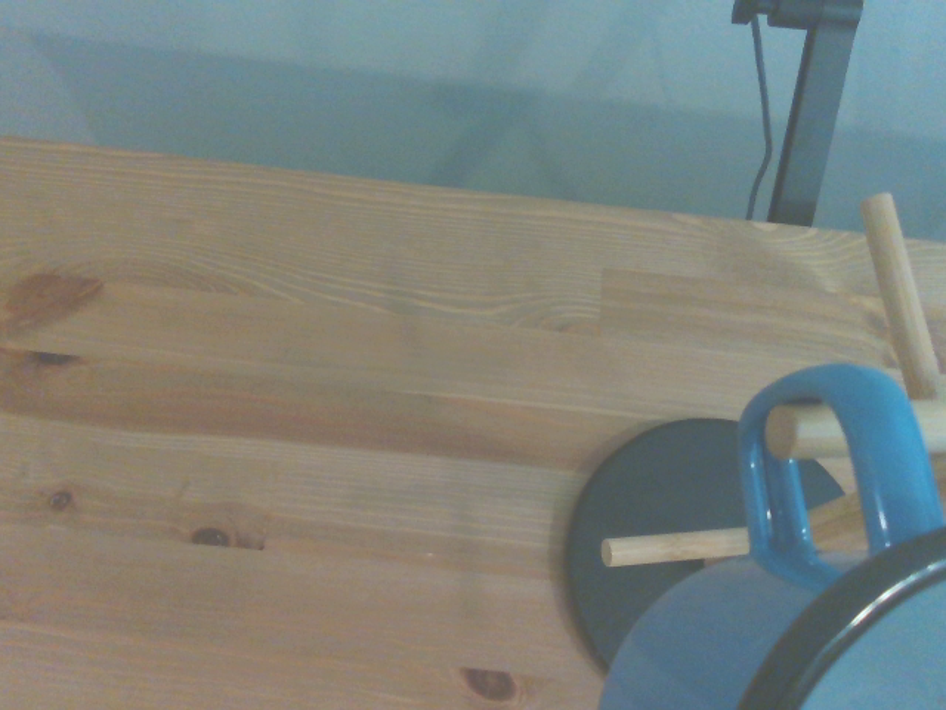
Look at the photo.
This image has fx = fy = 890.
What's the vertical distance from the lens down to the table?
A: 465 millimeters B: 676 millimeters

A

